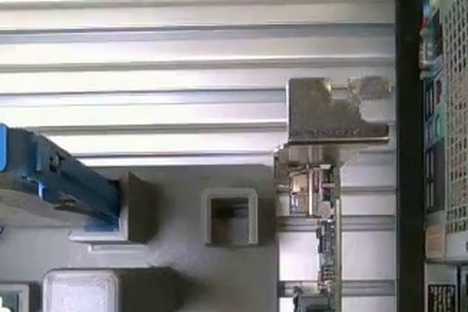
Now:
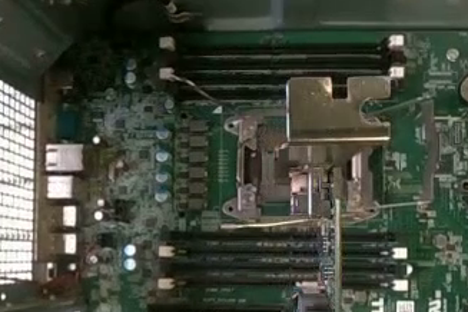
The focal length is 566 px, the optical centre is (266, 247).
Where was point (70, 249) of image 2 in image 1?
hidden
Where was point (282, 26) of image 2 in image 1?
out of view
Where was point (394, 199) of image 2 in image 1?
out of view
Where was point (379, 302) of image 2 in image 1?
out of view
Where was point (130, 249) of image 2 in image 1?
out of view
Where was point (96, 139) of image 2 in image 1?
out of view
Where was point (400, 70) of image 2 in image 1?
out of view
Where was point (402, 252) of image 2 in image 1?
out of view
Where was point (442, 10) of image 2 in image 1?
out of view
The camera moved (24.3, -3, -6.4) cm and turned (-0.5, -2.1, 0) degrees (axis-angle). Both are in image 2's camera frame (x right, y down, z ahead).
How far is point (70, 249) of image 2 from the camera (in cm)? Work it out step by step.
Same point in image 1: hidden, so can't triangulate
Depth by eye ≈ 36.4 cm
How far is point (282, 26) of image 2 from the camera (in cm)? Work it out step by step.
Same point in image 1: out of view, so can't triangulate
Depth by eye ≈ 37.2 cm
